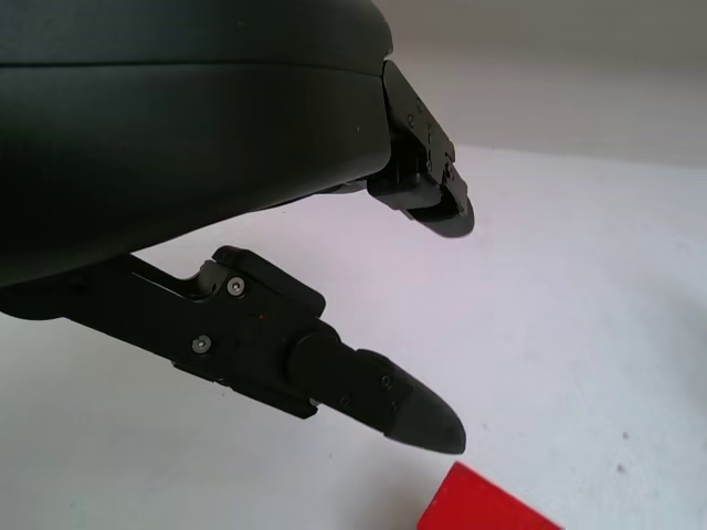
Range to the surface at <583, 488>? I need it in meters. Roughly is fine. Answer: 0.22
What's the distance to the surface at <520, 309> from the camera position? I need it in meters. Roughly is fine. Answer: 0.30
quick check: the surface at <42, 393> or the surface at <451, 87> closer to cam? Answer: surface at <42, 393>
